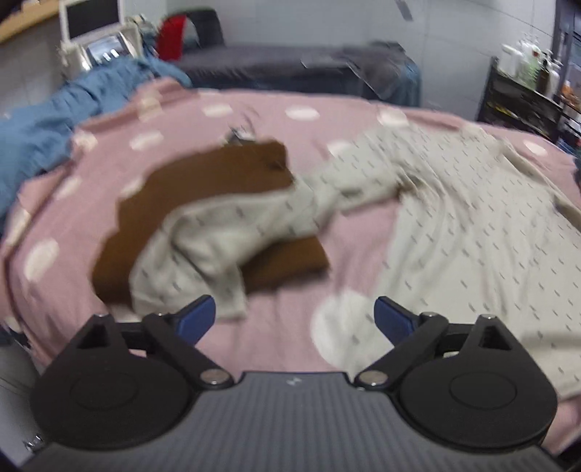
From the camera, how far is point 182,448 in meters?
0.036

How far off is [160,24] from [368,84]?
1.430 metres

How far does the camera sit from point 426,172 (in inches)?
13.63

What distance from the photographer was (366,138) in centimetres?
42.3

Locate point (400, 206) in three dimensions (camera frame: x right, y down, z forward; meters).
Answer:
(0.127, -0.034, 0.302)

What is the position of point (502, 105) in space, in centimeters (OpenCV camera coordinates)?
(79.1, -48.9, 70.4)

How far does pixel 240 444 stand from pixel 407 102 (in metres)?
1.140

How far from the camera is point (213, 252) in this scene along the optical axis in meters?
0.202

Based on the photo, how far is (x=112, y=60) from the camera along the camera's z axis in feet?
1.884

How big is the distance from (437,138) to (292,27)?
1.466 metres

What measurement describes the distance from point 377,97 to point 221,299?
0.893 meters

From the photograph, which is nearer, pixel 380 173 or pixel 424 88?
pixel 380 173

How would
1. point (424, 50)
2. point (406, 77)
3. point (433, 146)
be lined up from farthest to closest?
1. point (424, 50)
2. point (406, 77)
3. point (433, 146)

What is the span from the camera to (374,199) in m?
0.312

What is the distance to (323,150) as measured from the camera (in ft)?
1.355

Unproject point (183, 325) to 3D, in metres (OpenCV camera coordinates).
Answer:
(-0.043, 0.035, 0.096)

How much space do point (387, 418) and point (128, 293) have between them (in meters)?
0.222

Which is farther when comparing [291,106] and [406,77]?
[406,77]

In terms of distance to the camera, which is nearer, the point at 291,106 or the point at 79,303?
the point at 79,303

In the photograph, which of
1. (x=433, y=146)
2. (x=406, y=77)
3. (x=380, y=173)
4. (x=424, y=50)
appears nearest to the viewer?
(x=380, y=173)

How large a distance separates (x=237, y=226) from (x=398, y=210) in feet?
0.627

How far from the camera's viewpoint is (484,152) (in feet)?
1.281

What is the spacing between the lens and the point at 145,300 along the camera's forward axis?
18.6 centimetres
